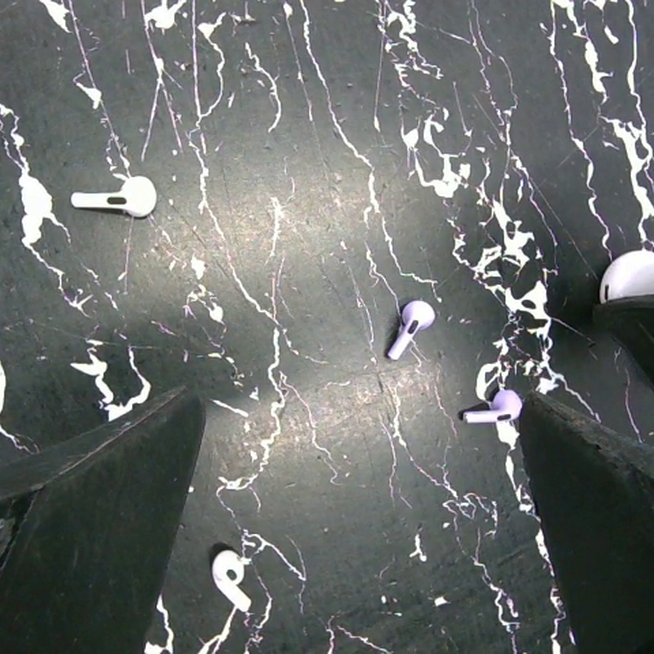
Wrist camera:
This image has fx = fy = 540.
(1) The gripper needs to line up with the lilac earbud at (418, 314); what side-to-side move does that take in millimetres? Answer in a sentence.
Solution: Lining my fingers up with the lilac earbud at (418, 314) takes a sideways move of 28 mm right.
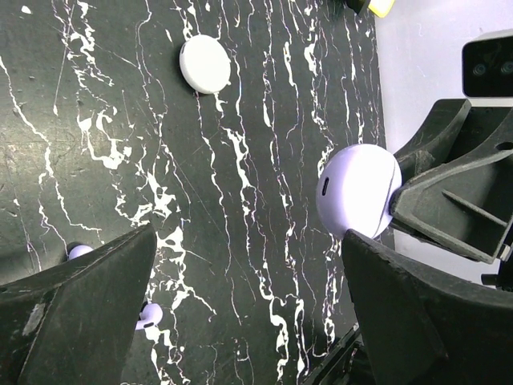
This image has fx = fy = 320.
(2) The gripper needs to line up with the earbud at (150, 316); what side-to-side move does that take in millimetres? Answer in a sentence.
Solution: Lining my fingers up with the earbud at (150, 316) takes a sideways move of 75 mm left.
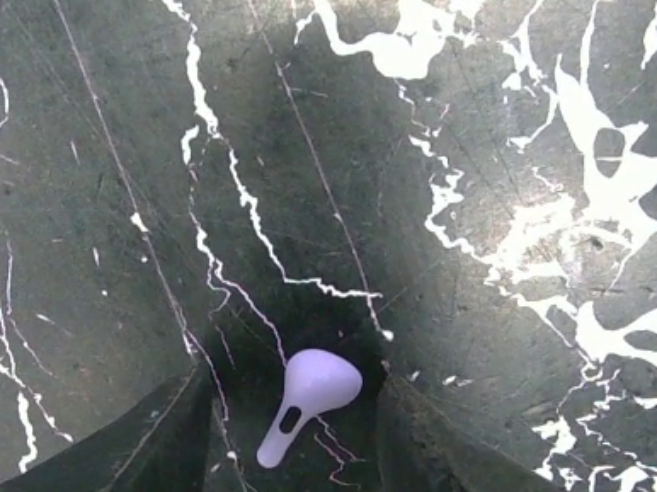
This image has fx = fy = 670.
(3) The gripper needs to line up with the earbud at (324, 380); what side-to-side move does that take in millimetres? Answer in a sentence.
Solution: Lining my fingers up with the earbud at (324, 380) takes a sideways move of 7 mm right.
